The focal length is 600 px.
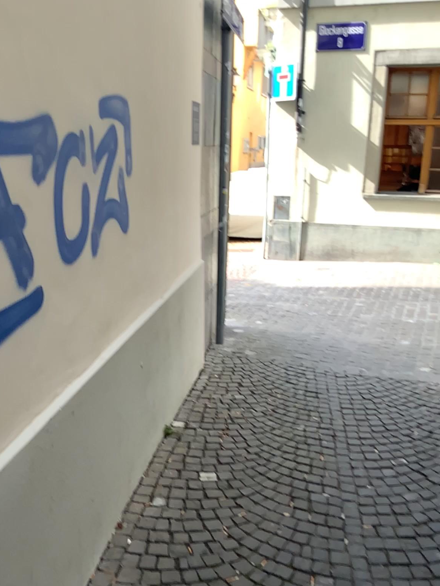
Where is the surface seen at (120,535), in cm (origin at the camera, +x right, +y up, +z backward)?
(-41, -100, -244)

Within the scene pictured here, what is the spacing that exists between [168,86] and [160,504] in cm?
248

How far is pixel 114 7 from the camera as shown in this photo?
8.33 feet

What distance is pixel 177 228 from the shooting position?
14.0 ft

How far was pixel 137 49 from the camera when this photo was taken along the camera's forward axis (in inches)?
117

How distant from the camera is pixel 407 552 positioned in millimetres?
2469

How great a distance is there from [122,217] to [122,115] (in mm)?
454

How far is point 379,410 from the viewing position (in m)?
3.91

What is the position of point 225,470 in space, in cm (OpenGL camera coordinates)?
(3, -91, -306)

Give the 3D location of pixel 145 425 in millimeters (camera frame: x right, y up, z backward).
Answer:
(-407, -725, -3288)

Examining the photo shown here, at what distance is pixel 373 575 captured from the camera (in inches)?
91.7

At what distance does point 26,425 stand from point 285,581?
1.19 metres

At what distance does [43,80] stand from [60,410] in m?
1.05

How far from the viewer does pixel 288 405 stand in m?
3.98

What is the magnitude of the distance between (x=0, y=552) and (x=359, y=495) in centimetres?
182

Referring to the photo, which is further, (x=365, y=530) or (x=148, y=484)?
(x=148, y=484)

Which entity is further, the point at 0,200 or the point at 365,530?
the point at 365,530

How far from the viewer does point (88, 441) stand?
239cm

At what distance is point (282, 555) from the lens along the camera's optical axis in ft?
7.92

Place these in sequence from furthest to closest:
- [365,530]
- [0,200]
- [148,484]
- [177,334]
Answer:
[177,334]
[148,484]
[365,530]
[0,200]

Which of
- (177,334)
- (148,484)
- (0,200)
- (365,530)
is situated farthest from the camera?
(177,334)

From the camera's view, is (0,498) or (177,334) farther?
(177,334)

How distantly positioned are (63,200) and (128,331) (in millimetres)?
896
